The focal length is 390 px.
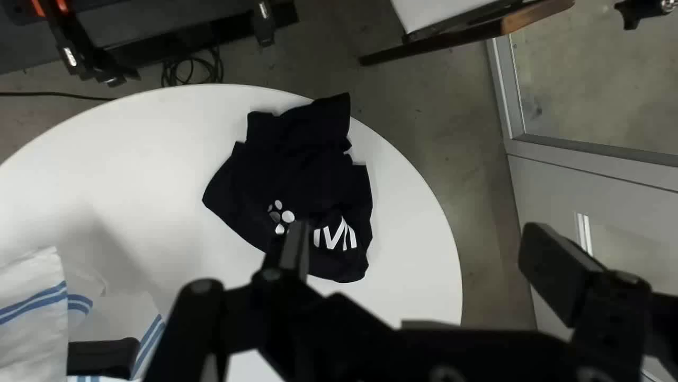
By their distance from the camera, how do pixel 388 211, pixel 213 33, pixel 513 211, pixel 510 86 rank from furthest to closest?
pixel 513 211 → pixel 510 86 → pixel 213 33 → pixel 388 211

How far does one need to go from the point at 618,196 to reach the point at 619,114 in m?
0.76

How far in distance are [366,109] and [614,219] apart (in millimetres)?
893

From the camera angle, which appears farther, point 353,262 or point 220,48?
point 220,48

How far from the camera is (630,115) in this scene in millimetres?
1738

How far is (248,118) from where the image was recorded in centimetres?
58.6

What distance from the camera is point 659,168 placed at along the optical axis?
101.0cm

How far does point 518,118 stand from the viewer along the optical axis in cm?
159.5

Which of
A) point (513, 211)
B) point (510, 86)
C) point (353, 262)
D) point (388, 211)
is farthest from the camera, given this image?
point (513, 211)

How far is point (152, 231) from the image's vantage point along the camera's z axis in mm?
612

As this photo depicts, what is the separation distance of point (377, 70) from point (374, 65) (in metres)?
0.03

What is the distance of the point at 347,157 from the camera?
58.4 cm

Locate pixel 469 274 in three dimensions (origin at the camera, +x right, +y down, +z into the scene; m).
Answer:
(0.581, 0.370, 1.750)

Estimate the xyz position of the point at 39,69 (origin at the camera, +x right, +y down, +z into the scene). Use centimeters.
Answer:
(-89.3, -36.5, 115.9)

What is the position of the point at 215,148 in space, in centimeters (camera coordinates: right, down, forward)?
(-19.3, -6.9, 60.4)

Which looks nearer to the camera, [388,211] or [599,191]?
[388,211]

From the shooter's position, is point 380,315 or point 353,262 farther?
point 380,315

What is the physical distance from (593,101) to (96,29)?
185.1 centimetres

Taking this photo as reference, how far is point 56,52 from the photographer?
0.43 metres

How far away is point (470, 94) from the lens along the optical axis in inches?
60.78

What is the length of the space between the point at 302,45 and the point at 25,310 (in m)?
1.12

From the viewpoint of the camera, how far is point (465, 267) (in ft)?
5.69

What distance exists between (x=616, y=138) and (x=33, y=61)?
2060 millimetres
